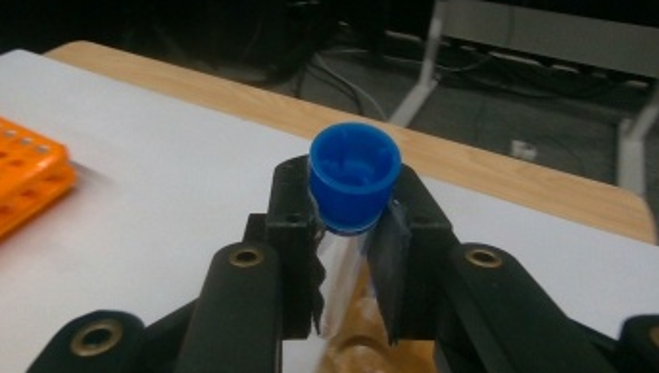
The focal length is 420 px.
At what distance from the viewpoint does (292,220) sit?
3.08 inches

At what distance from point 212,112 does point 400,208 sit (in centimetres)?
41.5

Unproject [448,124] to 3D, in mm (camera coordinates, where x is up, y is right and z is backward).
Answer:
(232, 438, -1573)

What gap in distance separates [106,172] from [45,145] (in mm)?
60

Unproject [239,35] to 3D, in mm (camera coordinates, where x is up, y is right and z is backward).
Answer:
(568, -341, -1529)

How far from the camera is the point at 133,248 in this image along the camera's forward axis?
31.6 cm

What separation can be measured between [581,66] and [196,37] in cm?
161.2

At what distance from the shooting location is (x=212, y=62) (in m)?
1.608

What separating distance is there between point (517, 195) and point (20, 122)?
1.737 ft

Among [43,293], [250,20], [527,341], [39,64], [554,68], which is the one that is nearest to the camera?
[527,341]

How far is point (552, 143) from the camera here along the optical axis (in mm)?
1520

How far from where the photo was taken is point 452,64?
1900 mm

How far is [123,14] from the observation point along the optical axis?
1.478 meters

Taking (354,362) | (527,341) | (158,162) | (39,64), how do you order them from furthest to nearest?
1. (39,64)
2. (158,162)
3. (354,362)
4. (527,341)

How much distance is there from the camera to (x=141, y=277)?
0.297m

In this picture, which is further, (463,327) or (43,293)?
(43,293)

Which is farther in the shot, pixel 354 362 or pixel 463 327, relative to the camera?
pixel 354 362

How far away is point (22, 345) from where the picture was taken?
0.254m

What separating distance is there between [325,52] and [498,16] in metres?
0.812

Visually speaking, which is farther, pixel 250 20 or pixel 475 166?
pixel 250 20

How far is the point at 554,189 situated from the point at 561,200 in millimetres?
16

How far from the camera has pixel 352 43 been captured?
2.085m

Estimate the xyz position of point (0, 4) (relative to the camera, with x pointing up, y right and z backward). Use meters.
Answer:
(0.494, -0.894, -1.046)
